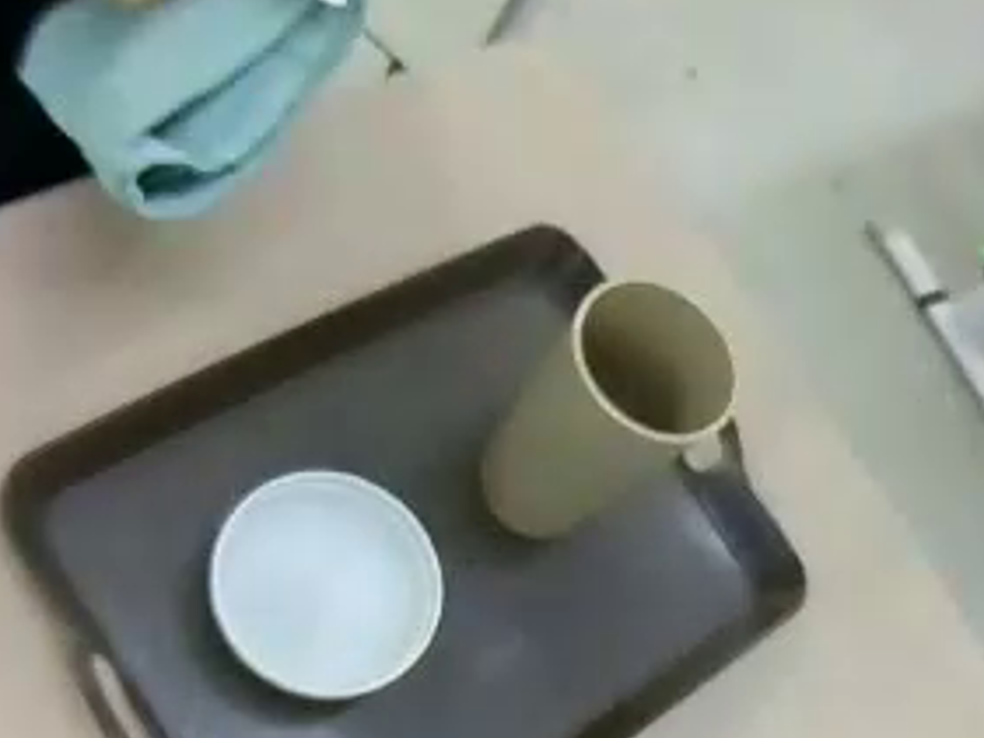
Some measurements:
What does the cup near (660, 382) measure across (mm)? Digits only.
78
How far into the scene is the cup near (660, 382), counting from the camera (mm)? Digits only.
643
